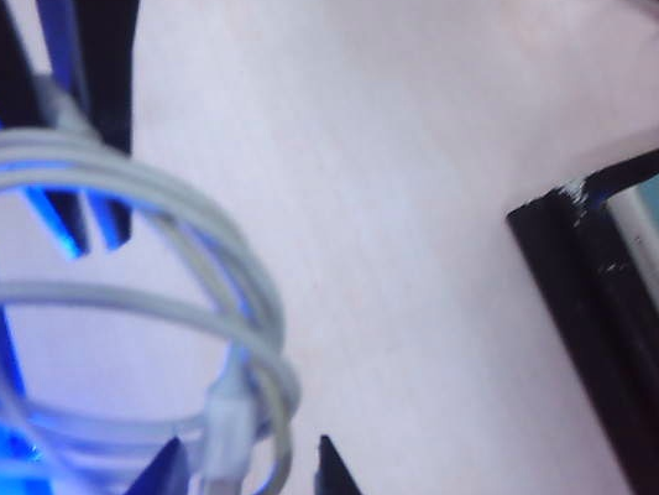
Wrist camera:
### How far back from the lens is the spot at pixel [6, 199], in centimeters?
34.7cm

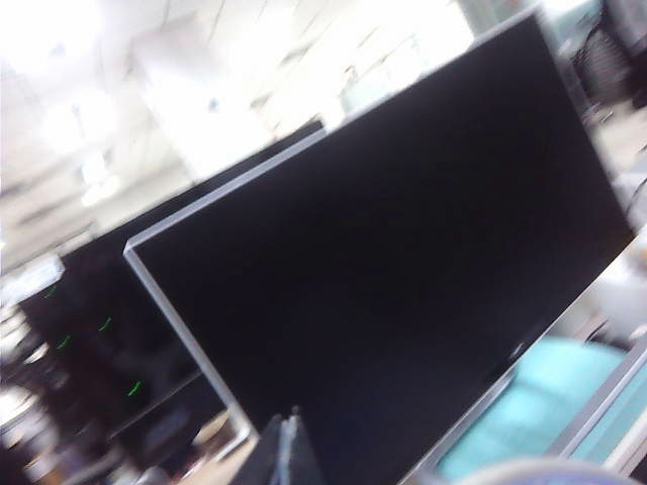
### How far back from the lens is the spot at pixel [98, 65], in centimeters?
399.4cm

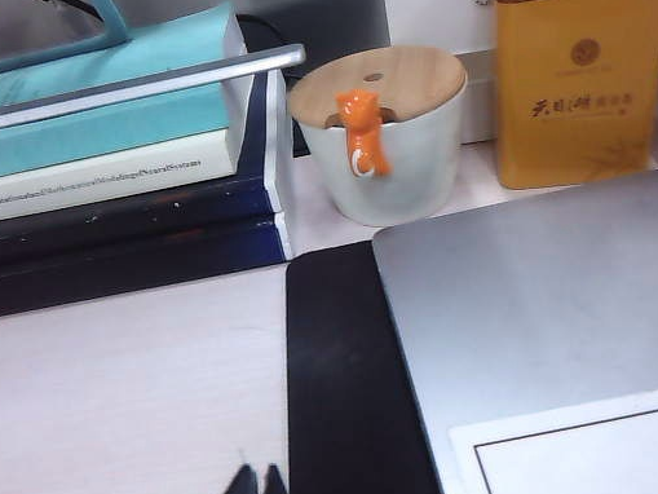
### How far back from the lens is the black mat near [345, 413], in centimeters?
25.4cm

